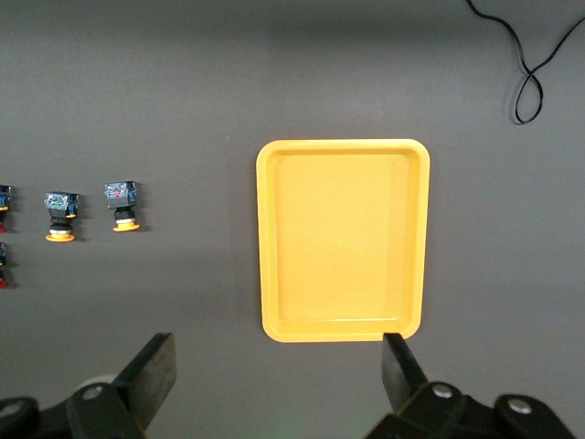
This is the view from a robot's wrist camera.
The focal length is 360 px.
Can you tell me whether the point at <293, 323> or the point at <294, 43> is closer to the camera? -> The point at <294, 43>.
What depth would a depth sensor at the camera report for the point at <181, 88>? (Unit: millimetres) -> 549 mm.
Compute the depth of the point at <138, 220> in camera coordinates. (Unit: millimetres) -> 591 mm.
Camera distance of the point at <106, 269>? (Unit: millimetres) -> 607 mm.
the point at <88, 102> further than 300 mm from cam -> Yes.
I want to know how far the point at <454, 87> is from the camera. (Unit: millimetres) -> 545 mm.
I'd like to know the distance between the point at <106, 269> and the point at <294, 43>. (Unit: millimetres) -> 486 mm.
